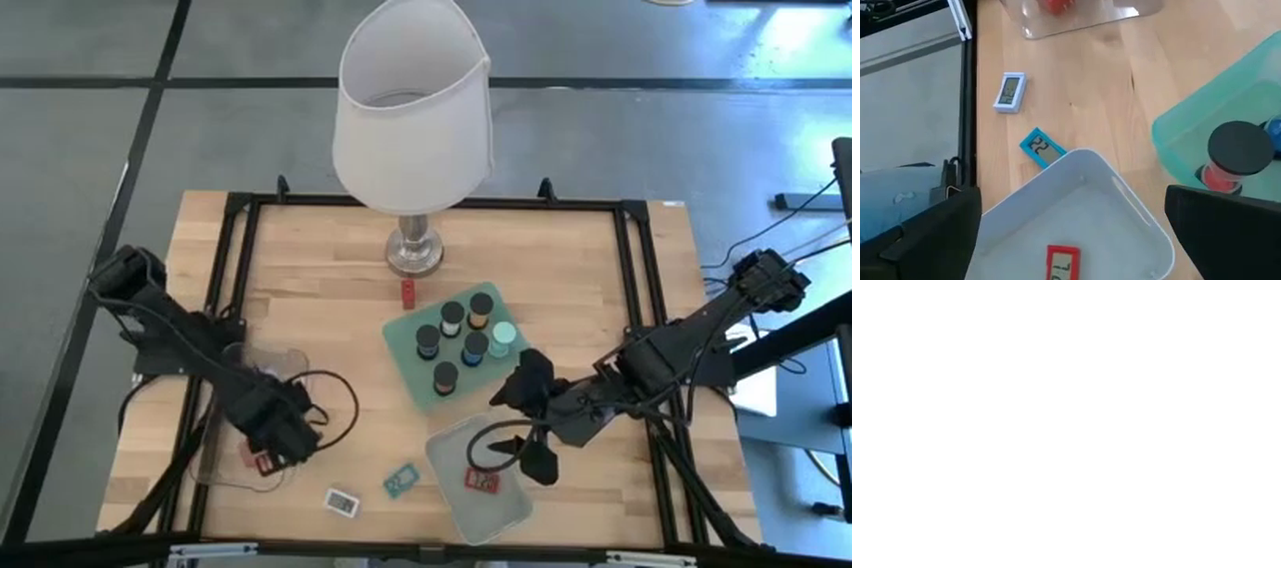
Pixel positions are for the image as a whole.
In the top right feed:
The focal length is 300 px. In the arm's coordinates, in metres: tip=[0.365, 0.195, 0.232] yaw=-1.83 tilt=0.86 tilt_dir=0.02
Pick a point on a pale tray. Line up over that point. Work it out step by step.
Pale tray: pixel (1124, 192)
Where the gripper would land: (1129, 263)
Offset right in the image ≈ 0.007 m
Offset up in the image ≈ 0.061 m
Image right, in the arm's axes = (cos(yaw), sin(yaw)) = (cos(-1.83), sin(-1.83)) = (-0.256, -0.967)
Image up, in the arm's axes = (-sin(yaw), cos(yaw)) = (0.967, -0.256)
Move = offset right × image right + offset up × image up = 0.007 × (-0.256, -0.967) + 0.061 × (0.967, -0.256) = (0.057, -0.022) m
New position = tip + move = (0.365, 0.195) + (0.057, -0.022) = (0.422, 0.173) m
Length of the move = √(0.057² + (-0.022)²) = 0.061 m
Already lined up (within 0.02 m)? 0.061 ≥ 0.02, so no
